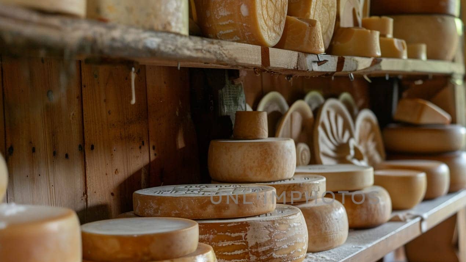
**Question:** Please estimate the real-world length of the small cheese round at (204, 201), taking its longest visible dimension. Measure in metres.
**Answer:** About 0.23 m

